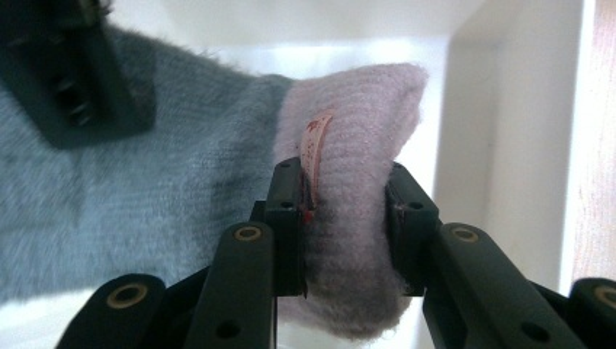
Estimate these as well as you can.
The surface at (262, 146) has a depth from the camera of 0.127m.
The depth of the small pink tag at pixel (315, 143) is 0.098m.
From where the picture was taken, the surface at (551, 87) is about 0.169m away.
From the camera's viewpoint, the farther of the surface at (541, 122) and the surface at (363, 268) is the surface at (541, 122).
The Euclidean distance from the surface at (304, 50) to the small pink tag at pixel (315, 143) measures 0.141m.
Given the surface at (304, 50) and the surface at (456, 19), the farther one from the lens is the surface at (304, 50).
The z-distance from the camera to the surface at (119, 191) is 0.111m.
